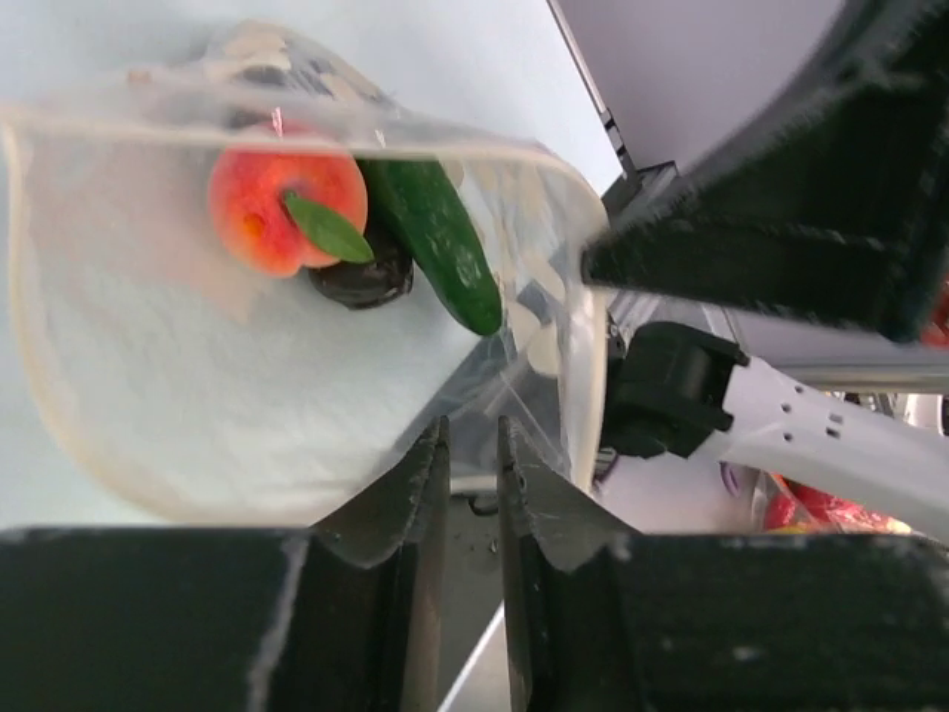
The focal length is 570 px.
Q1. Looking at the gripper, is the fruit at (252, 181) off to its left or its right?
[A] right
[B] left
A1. B

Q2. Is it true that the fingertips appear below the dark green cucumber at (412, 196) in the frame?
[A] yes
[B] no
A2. A

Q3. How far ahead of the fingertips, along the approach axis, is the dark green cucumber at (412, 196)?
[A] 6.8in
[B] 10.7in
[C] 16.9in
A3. A

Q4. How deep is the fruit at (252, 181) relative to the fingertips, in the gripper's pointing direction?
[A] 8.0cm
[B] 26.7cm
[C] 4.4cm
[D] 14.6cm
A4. D

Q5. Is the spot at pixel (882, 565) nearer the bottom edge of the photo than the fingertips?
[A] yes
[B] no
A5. A

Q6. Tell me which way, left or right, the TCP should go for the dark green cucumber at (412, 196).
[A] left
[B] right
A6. A

